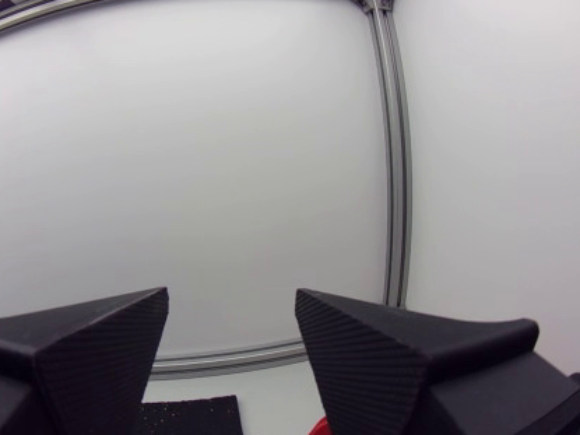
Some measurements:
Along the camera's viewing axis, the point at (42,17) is 38 cm out.
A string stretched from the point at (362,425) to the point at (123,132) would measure 55 cm.
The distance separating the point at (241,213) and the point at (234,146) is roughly 12 cm.
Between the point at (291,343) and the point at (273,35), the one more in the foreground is the point at (273,35).
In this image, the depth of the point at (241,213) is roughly 57 cm.
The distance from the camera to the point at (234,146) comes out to 54 cm.
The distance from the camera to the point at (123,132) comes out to 48 cm.
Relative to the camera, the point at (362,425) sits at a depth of 7 cm.
